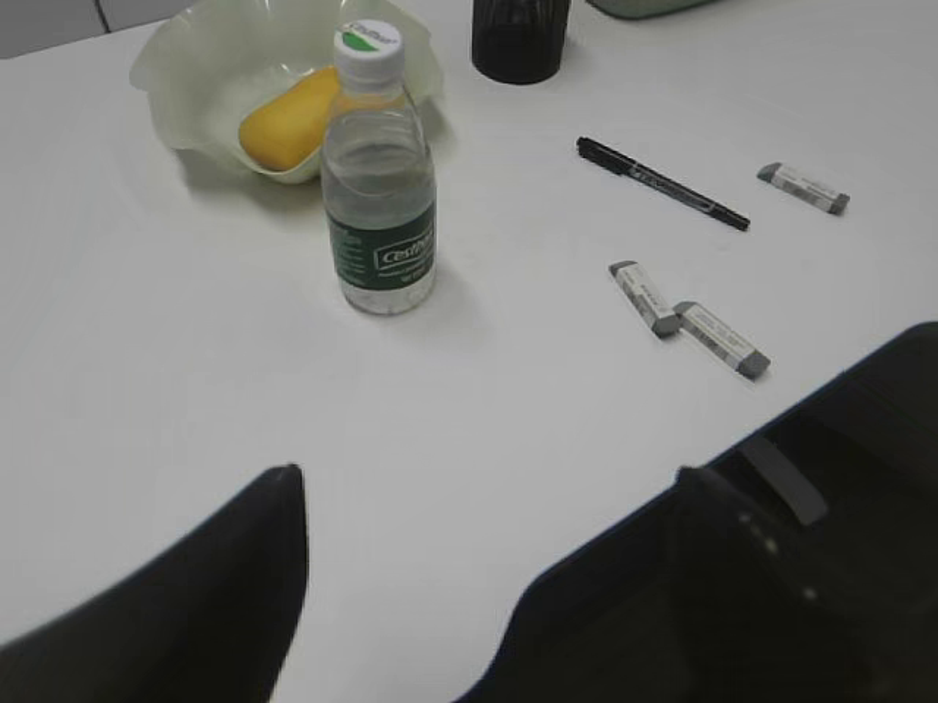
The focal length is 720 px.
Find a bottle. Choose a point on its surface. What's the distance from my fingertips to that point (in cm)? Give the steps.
Where the fingertips would meet: at (482, 514), depth ≈ 12.0 cm
Bottle: at (378, 186), depth ≈ 36.1 cm
Ahead = object depth - fingertip depth = 36.1 - 12.0 = 24.1 cm
Right of the fingertips ≈ -4.7 cm
Down from the fingertips ≈ -10.1 cm
Distance = √(ahead² + right² + down²) = √(24.1² + (-4.7)² + (-10.1)²) = 26.6 cm
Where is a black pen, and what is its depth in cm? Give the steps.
Location: (597, 153)
Edge pixels: (578, 143), (746, 229)
Size in the image = √((746 - 578)² + (229 - 143)²) = 189 px
Actual size ≈ 13.7 cm
Distance from the camera = focal length × actual size / size in the image = 720 × 13.7 / 189 = 52.2 cm
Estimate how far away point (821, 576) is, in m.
0.084
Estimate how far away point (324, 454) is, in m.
0.378
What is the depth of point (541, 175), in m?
0.527
